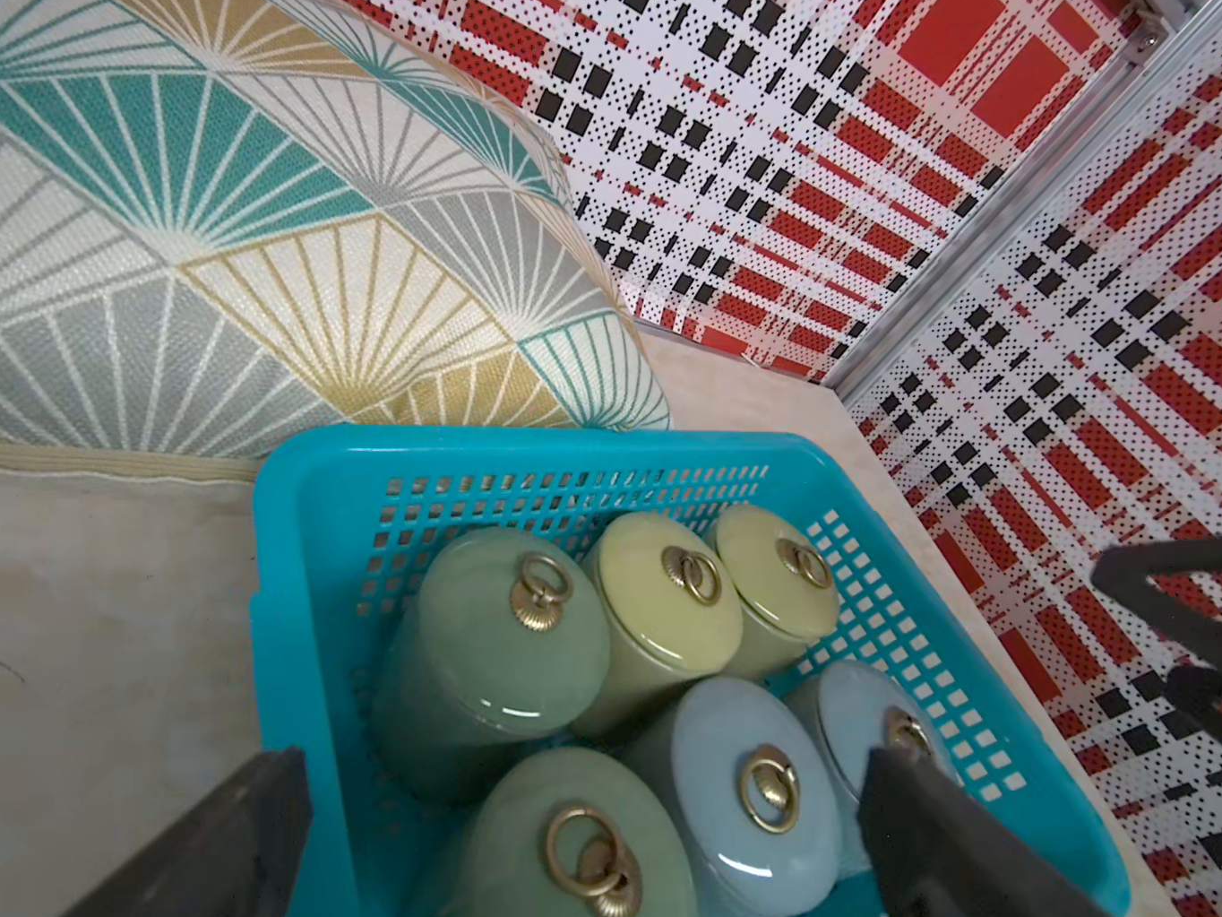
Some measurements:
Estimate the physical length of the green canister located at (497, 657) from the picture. 0.110 meters end to end.
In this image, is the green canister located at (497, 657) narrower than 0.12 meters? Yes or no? Yes
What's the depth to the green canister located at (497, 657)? Roughly 0.211 meters from the viewpoint.
